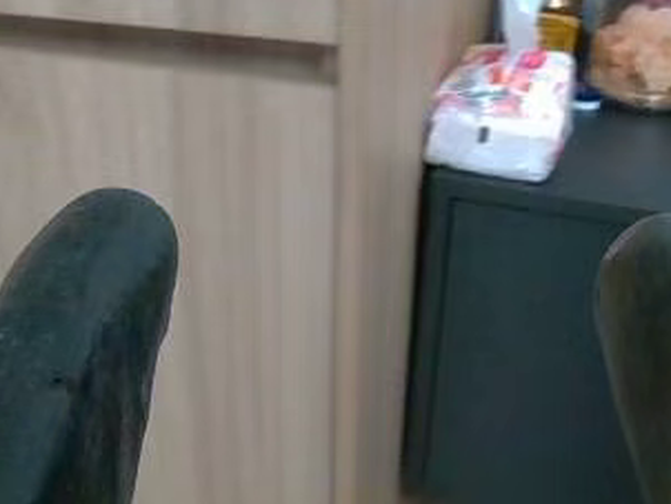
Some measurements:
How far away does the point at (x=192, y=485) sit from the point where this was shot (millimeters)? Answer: 697 mm
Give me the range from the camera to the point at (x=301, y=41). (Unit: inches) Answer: 19.2 in
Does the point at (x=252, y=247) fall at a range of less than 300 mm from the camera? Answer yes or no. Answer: No
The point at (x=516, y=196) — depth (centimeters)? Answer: 67.2 cm
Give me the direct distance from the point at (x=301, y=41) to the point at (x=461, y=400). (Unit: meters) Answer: 0.398 m
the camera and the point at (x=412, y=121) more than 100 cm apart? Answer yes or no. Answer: No
